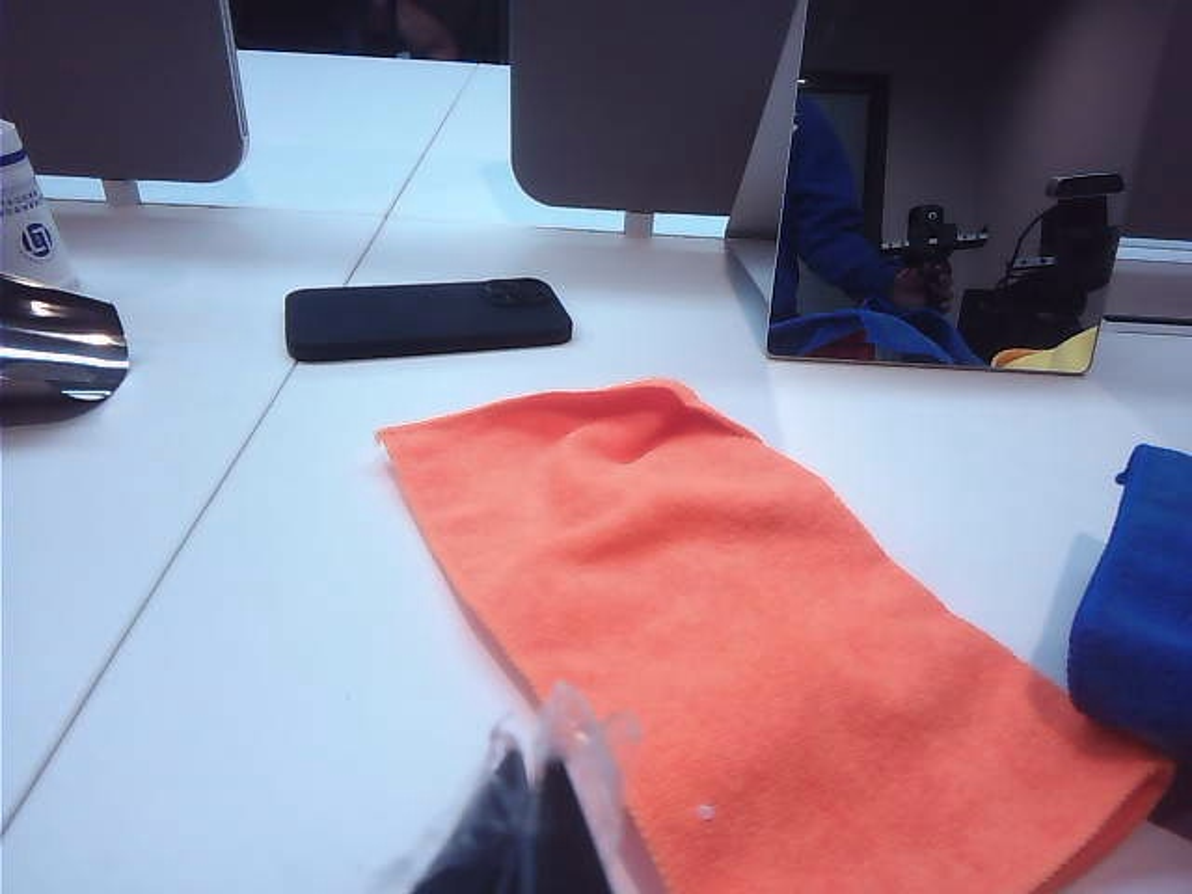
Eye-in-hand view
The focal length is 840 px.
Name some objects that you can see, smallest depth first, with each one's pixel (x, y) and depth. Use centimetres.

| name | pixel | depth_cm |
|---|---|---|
| blue cloth | [1129, 665] | 24.2 |
| orange cloth | [811, 716] | 25.6 |
| blue cloth | [822, 222] | 48.3 |
| black smartphone | [388, 321] | 49.0 |
| dark gray desk divider | [112, 90] | 60.2 |
| dark gray desk divider | [621, 105] | 62.0 |

